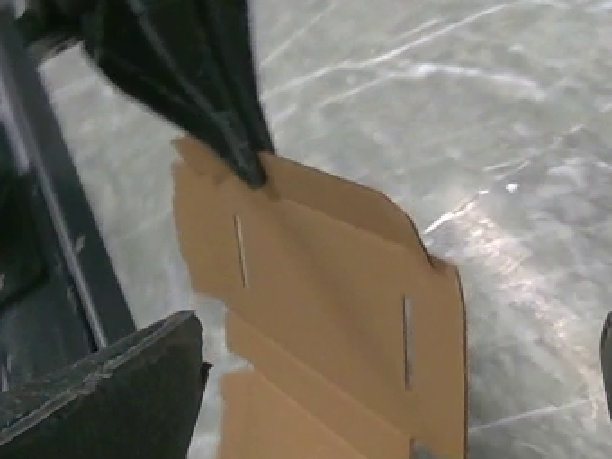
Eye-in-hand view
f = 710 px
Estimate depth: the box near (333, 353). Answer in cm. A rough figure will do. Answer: The camera is 31 centimetres from the box near (333, 353).
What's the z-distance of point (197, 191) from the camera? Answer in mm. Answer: Maybe 369 millimetres.
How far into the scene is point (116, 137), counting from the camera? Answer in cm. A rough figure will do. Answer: Somewhere near 60 centimetres.
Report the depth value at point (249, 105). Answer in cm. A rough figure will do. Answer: It's roughly 28 centimetres from the lens.
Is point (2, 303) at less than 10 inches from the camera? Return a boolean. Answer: False
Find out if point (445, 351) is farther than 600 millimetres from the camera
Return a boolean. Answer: False
